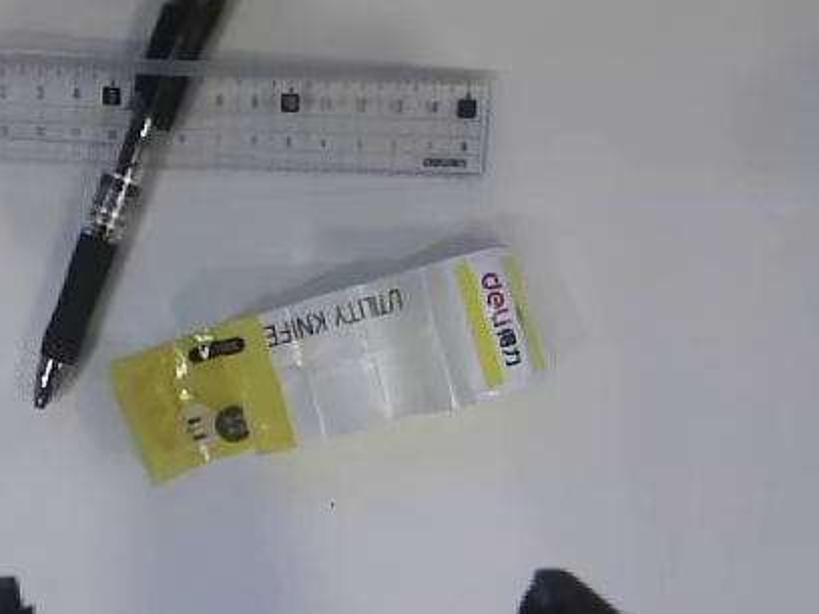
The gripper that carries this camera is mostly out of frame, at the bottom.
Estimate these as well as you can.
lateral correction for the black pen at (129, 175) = left
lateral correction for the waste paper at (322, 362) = right
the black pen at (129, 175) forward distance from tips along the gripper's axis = 18.5 cm
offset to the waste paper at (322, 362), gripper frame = 1.8 cm to the right, 2.9 cm down, 14.7 cm forward
